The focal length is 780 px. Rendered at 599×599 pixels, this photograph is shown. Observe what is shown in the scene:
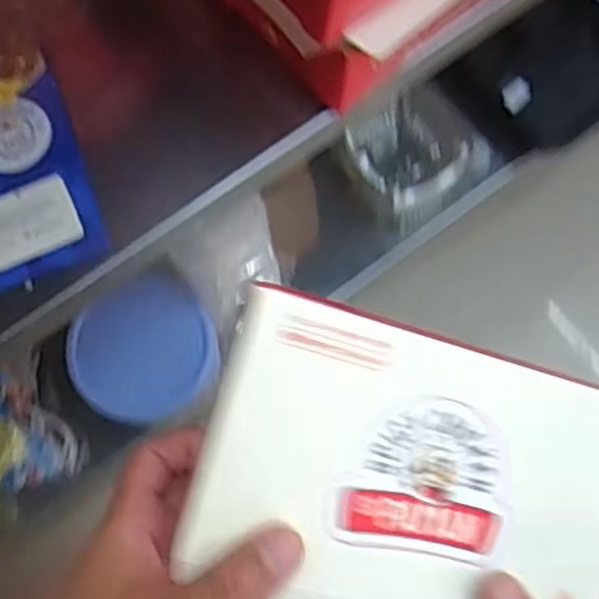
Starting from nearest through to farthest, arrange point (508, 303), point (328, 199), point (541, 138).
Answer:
point (541, 138), point (328, 199), point (508, 303)

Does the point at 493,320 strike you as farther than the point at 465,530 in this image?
Yes

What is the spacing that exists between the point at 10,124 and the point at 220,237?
204 mm

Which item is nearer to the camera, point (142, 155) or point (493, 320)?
point (142, 155)

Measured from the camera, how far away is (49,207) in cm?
42.3

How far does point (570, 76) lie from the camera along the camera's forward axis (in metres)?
0.821

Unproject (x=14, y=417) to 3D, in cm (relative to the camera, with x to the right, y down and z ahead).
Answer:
(-25.9, 10.8, 71.4)

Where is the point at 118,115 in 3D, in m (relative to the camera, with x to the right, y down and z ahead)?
(-0.160, -0.163, 0.707)

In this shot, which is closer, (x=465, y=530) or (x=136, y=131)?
(x=465, y=530)

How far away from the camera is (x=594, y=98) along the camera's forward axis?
0.806m

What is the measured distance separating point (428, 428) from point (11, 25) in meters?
0.331

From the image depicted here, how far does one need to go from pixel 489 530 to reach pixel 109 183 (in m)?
0.525

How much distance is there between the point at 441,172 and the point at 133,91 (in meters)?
0.316

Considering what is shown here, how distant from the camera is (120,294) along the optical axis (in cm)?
69.6

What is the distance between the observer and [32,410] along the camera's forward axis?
0.731 m

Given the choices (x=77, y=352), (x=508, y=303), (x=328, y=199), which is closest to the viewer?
(x=77, y=352)

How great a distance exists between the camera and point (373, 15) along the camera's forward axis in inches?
14.82

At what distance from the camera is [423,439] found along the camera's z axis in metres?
0.309

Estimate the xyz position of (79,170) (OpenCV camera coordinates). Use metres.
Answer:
(-0.120, -0.070, 0.433)

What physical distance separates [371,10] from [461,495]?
0.741ft

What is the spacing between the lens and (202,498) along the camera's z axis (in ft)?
0.975

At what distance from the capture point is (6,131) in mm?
435

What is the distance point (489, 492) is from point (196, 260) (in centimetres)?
35.4
